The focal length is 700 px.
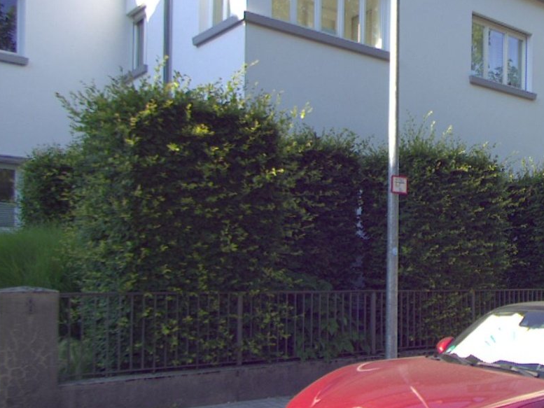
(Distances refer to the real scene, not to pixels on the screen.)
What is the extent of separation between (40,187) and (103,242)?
4953 millimetres

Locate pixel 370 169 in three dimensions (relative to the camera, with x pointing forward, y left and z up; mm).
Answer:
(9615, -1374, 469)

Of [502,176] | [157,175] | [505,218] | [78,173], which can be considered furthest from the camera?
[502,176]

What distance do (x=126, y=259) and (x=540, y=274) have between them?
22.4 feet

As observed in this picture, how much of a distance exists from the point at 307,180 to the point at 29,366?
4087 millimetres

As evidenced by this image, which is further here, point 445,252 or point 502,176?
point 502,176

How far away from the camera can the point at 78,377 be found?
6189mm

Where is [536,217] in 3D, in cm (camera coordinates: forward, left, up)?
(1074, -424, -19)

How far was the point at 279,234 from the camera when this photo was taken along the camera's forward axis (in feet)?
24.9

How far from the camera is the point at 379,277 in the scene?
9246mm

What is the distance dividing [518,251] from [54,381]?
7.72 metres

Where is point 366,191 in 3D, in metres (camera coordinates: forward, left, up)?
(9.57, -1.31, 0.17)

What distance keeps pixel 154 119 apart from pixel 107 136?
1.74 feet

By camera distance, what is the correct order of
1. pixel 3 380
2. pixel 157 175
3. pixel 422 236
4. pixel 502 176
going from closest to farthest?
pixel 3 380 < pixel 157 175 < pixel 422 236 < pixel 502 176

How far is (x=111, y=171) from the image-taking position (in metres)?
6.98

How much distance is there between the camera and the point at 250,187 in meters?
7.27

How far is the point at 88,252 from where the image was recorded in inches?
279

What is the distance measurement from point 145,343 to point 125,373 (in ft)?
1.12

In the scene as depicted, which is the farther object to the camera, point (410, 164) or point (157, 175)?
point (410, 164)

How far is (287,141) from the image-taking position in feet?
29.4

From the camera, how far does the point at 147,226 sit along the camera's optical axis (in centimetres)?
674

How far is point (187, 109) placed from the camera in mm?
6963

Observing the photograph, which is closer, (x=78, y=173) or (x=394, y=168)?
(x=78, y=173)
